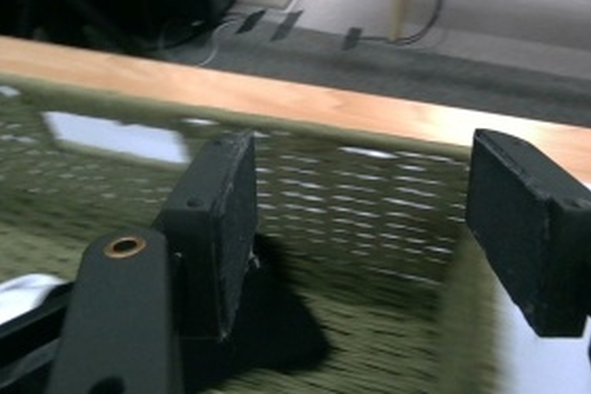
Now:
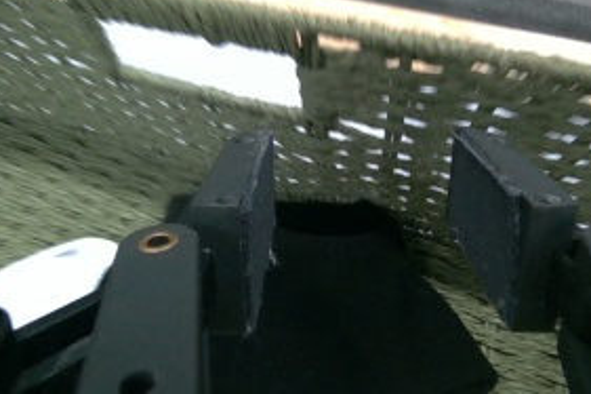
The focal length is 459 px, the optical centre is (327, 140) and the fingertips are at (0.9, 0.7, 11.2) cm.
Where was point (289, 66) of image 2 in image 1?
[180, 138]
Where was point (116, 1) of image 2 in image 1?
[56, 98]
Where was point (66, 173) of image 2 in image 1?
[13, 227]
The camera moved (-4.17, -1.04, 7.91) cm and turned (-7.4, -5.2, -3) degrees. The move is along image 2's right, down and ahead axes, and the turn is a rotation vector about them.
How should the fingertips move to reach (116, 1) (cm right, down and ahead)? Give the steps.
In image 1: (56, 98)
Lens distortion: small
Corrected for the turn = (56, 98) rotated by (7.4, 5.2, 3) degrees = (108, 28)
Disparity in y = 28 - 1 = 27 px
Pixels from centre = 28 - 140 = -112 px
Depth = (focal length * move down - pixels from centre * move ahead) / disparity = (459 * (-1.04) - (-112) * 7.91) / 27 = (-477.36 - (-885.92)) / 27 = 408.56 / 27 = 15.1 cm
Right of the camera = (x - centre x) * depth / focal length = (116 - 327) * 15.1 / 459 = -6.9 cm
Down from the camera = (y - centre y) * depth / focal length = (1 - 140) * 15.1 / 459 = -4.6 cm
From the fingertips = (right, down, depth) - fingertips = (-6.9, -4.6, 15.1) - (0.9, 0.7, 11.2) = (-7.8, -5.3, 3.9) cm
Between the fingers? no
